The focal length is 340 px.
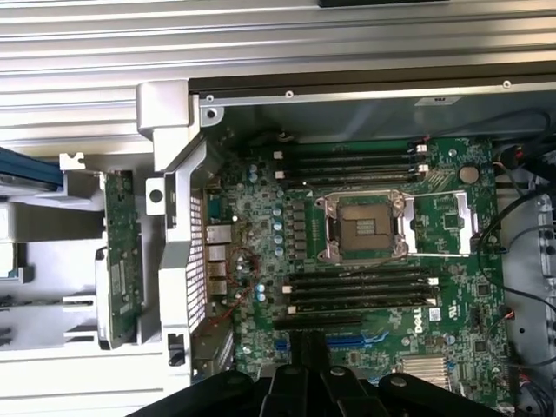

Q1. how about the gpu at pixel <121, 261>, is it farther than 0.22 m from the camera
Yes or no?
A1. Yes.

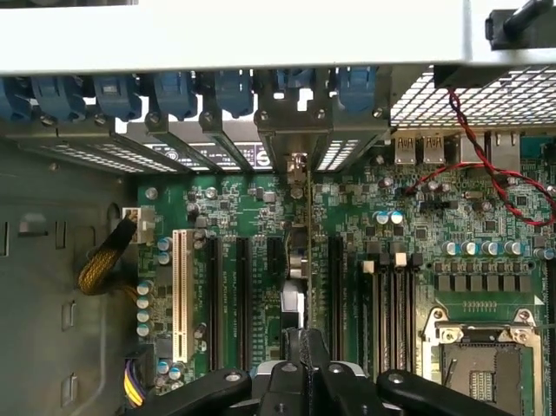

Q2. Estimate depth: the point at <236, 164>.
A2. 0.206 m.

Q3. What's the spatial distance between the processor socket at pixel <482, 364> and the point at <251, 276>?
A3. 0.163 m.

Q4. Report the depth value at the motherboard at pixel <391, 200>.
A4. 0.230 m.

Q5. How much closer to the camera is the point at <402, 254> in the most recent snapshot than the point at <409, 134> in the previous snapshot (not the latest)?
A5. 0.131 m.

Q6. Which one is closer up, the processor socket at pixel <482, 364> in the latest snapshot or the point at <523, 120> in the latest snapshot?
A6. The point at <523, 120> in the latest snapshot.

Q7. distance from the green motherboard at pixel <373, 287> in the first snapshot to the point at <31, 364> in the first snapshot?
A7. 0.383 m.

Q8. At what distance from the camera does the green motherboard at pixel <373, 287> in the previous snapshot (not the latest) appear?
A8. 0.353 m.

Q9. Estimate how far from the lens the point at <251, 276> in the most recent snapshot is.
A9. 0.231 m.

